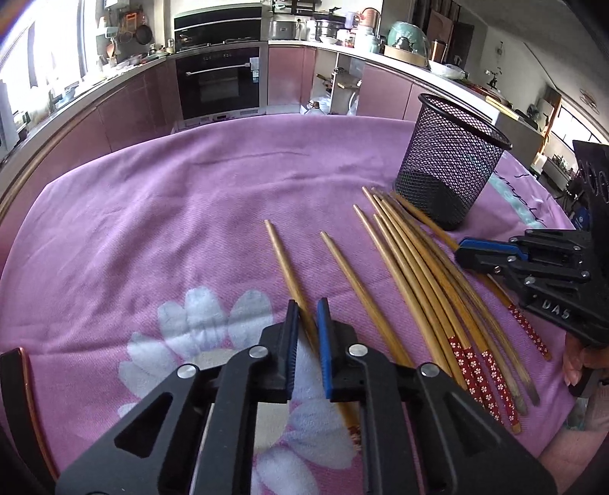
what is distance of the point at (356, 294) to the camera
A. 14cm B. 27cm
Answer: A.
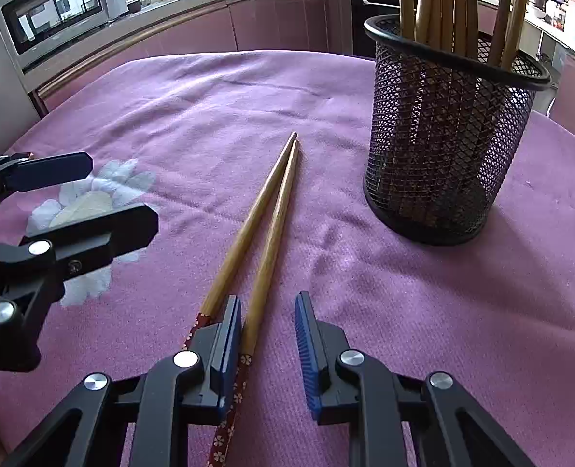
what is distance of the point at (364, 97) to the camera
A. 14cm B. 24cm C. 40cm
Answer: B.
